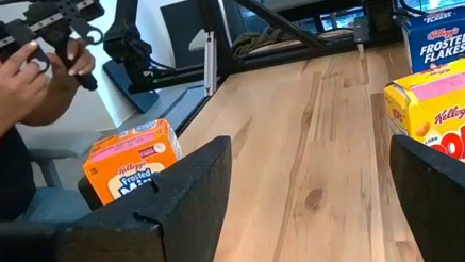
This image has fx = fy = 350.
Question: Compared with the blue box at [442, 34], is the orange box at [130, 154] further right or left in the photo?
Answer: Left.

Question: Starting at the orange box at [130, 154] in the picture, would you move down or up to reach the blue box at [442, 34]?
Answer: Up.

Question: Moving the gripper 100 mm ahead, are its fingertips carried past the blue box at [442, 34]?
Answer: No.

